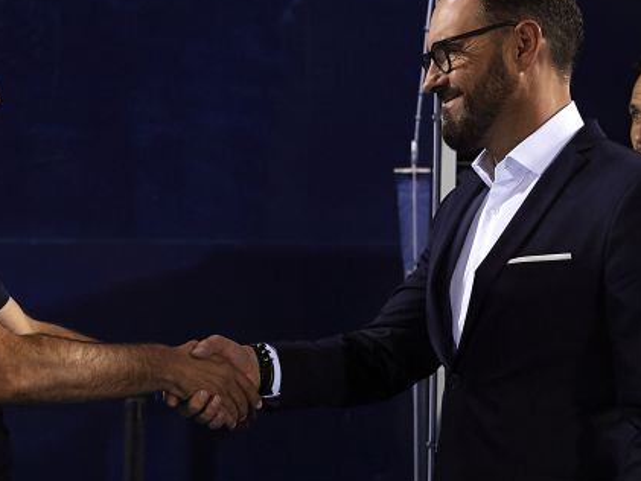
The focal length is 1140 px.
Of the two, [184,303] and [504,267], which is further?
[184,303]

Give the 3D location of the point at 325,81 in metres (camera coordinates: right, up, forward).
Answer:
(0.02, 0.76, 5.44)

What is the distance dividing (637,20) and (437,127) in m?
2.91

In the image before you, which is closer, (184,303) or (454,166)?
(454,166)

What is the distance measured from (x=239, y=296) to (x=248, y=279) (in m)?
0.09

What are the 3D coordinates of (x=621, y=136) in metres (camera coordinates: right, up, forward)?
(1.39, 0.48, 5.36)

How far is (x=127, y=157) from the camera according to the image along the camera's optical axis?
542 centimetres

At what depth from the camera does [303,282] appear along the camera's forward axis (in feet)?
17.7

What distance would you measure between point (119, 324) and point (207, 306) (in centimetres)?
43

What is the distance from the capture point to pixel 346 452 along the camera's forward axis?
5.40 meters

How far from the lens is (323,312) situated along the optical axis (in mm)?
5388

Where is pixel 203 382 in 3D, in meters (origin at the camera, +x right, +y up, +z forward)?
(-0.29, -0.35, 2.78)

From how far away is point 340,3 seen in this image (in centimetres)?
545

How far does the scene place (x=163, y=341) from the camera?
5.37 meters

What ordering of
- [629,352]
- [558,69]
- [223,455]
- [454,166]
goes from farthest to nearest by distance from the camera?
[223,455], [454,166], [558,69], [629,352]

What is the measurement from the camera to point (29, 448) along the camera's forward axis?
5.38 meters

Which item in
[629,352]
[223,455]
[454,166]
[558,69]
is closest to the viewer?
[629,352]

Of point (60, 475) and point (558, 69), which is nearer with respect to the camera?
point (558, 69)

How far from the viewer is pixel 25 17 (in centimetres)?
541

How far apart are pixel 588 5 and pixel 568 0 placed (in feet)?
10.8

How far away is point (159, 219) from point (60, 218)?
0.48 metres

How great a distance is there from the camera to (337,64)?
5454mm

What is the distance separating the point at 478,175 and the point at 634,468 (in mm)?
717
